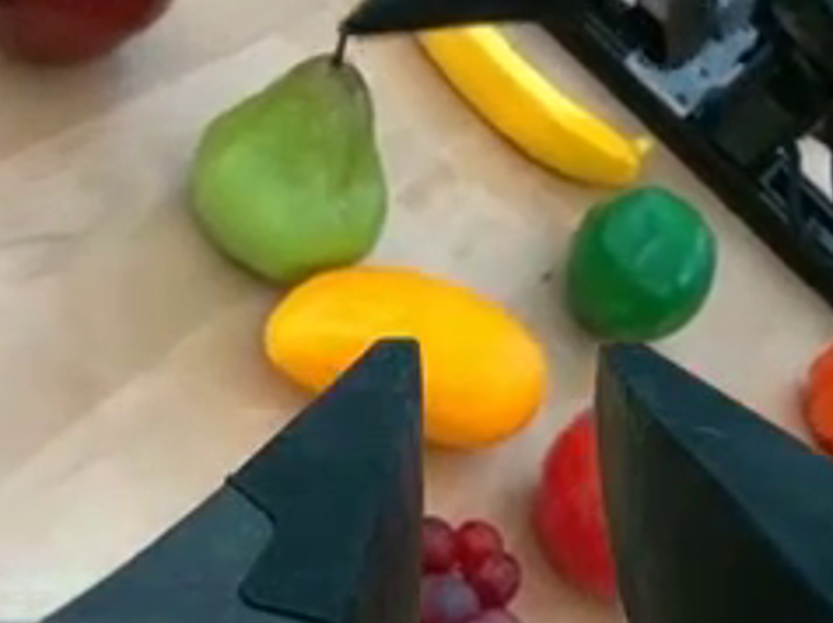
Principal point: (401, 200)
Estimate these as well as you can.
<question>Where is the pear located with respect to the camera? Answer as x, y, z in millimeters, with axes x right, y down, z forward.</question>
<answer>(-41, -11, 414)</answer>
